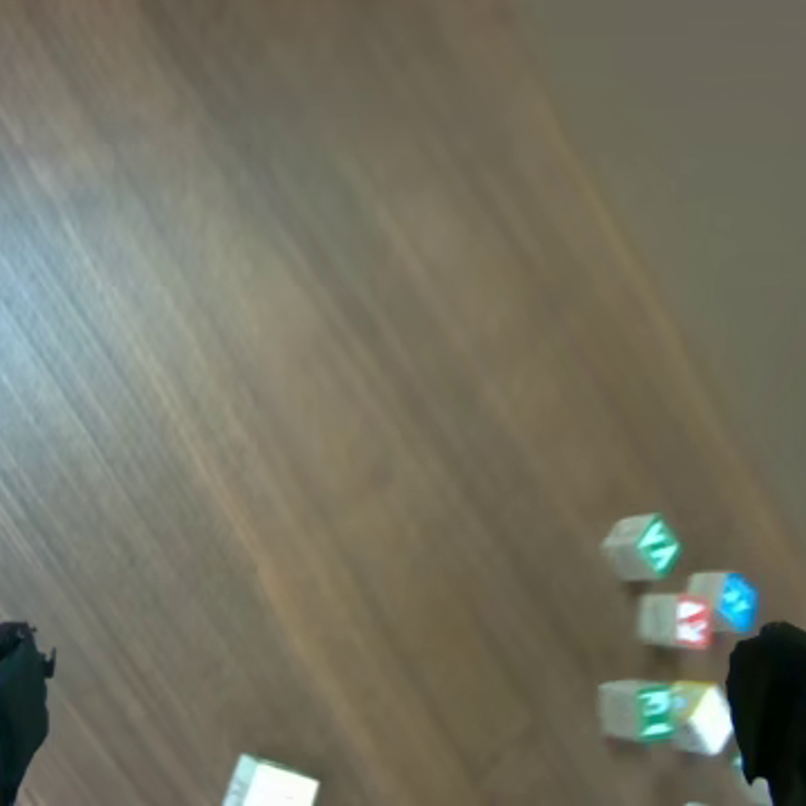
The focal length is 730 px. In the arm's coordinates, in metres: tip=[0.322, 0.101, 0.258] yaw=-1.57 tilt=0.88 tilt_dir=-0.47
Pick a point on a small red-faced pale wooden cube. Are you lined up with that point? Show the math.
Small red-faced pale wooden cube: at (677, 616)
Where the gripper would land if lowered straight down: (103, 634)
Gap right in the picture: about 0.329 m
Gap up in the picture: about 0.015 m
Picture right, in the arm's axes = (cos(yaw), sin(yaw)) = (cos(-1.57), sin(-1.57)) = (0.001, -1.000)
Picture up, in the arm's axes = (-sin(yaw), cos(yaw)) = (1.000, 0.001)
Move = gap right * picture right + gap up * picture up = 0.329 * (0.001, -1.000) + 0.015 * (1.000, 0.001) = (0.015, -0.329) m
New position = tip + move = (0.322, 0.101) + (0.015, -0.329) = (0.337, -0.228) m
Length of the move = sqrt(0.015^2 + (-0.329)^2) = 0.329 m
Lined up (within 0.02 m)? 0.329 >= 0.02, so no
